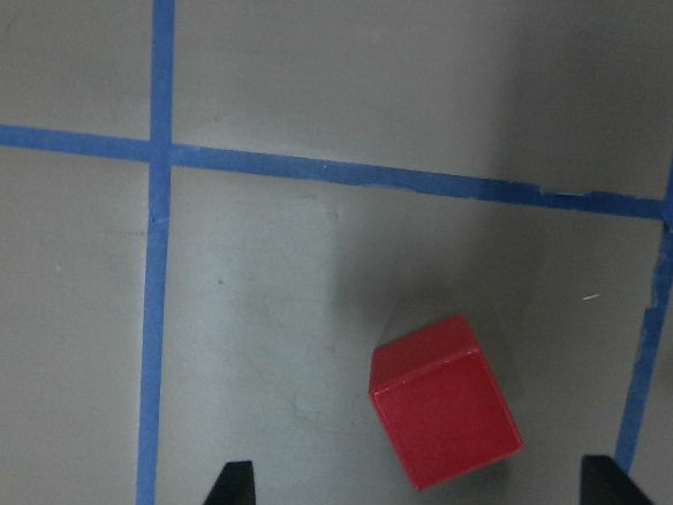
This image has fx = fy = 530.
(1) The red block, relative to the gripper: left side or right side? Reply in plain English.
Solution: I'm going with right.
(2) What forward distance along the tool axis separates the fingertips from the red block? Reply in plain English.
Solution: Approx. 5.2cm.
